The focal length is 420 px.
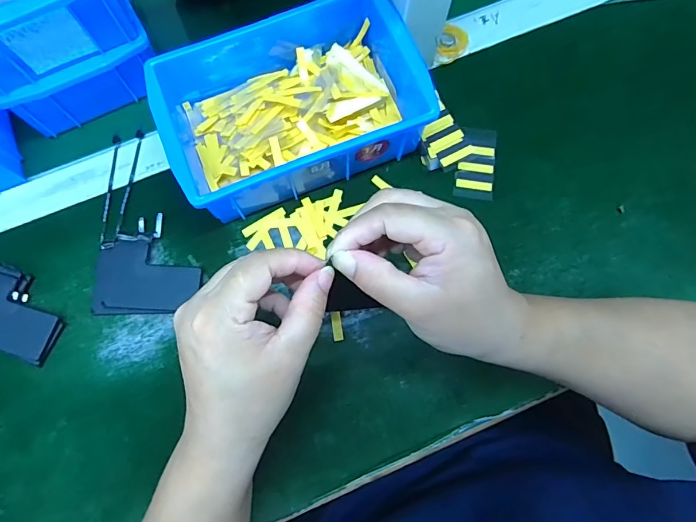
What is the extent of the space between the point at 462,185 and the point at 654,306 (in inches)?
6.42

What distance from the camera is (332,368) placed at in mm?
322

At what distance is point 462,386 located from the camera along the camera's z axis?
319mm

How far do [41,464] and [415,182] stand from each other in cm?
36.3

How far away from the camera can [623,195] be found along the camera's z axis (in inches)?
14.35

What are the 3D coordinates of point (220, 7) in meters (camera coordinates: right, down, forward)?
(-0.143, -0.284, 0.465)

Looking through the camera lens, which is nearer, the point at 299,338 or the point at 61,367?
the point at 299,338

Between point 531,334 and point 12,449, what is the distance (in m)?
0.370

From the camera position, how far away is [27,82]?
0.318 m

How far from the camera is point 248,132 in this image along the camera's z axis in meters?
0.348

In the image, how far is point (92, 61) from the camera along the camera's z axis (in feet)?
1.086

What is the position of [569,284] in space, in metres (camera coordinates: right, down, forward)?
(0.179, 0.019, 0.347)

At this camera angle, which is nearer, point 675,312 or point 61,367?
point 675,312

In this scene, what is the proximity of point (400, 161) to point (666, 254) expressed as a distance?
0.231 m

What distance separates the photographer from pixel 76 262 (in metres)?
0.343

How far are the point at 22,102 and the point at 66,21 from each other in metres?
0.086

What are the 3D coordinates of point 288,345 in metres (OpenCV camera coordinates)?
(-0.030, 0.042, 0.209)

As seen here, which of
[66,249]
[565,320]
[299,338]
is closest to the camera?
[299,338]

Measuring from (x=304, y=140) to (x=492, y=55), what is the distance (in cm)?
20.3

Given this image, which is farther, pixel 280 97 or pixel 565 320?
pixel 280 97

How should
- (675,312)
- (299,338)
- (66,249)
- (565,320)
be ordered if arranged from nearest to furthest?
1. (299,338)
2. (565,320)
3. (675,312)
4. (66,249)

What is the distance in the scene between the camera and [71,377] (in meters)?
0.318

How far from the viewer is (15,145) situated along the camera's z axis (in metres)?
0.369
